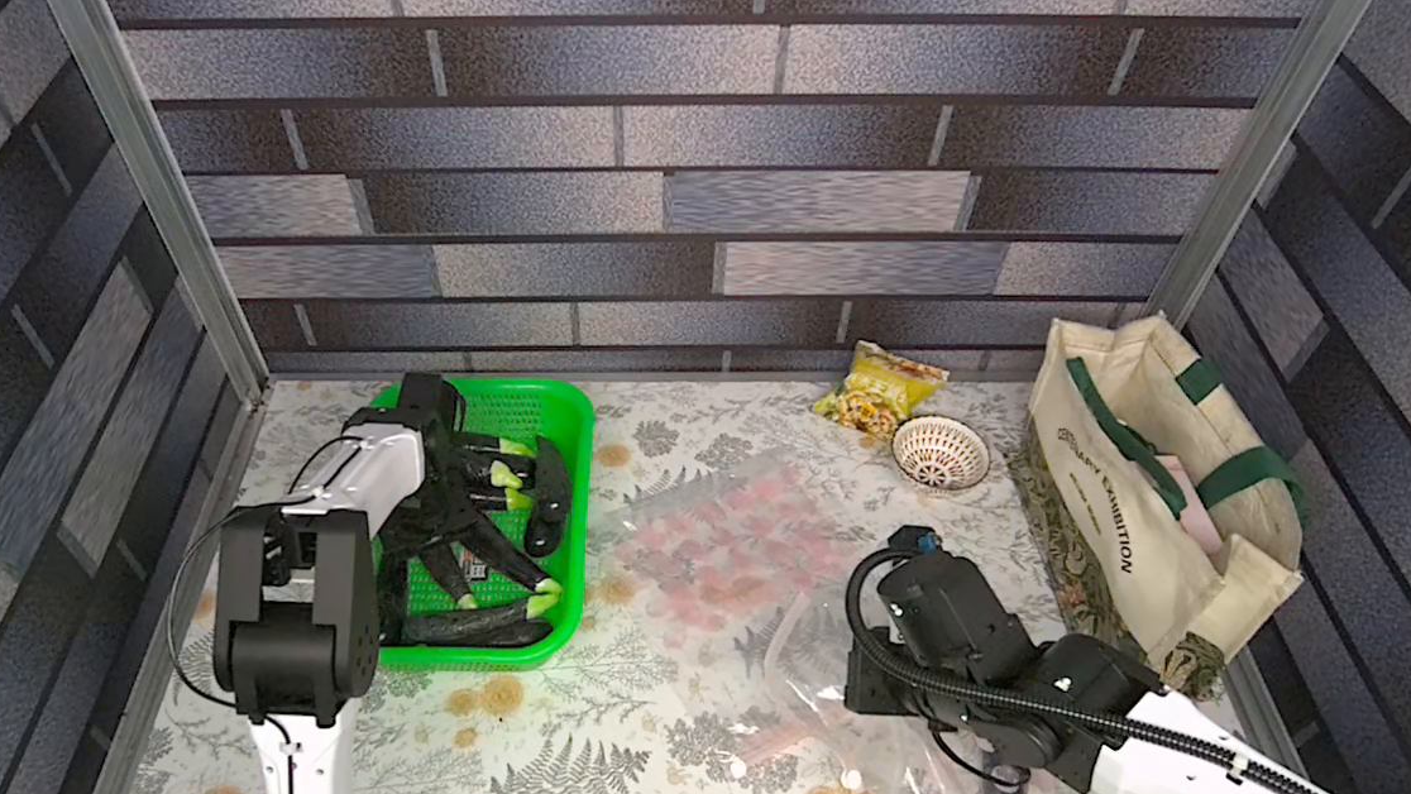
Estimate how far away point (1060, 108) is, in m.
0.989
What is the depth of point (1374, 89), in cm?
85.7
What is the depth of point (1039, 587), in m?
1.034
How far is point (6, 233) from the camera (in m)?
0.792
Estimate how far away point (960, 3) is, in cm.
90.7
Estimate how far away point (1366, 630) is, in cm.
86.1
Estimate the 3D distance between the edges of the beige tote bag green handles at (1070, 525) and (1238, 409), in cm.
19.1
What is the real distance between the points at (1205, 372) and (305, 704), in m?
0.889
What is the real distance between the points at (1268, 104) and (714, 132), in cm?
57.3
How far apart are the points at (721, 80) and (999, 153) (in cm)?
33.1
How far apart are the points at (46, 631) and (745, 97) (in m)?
0.868
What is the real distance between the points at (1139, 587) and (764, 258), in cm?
56.1
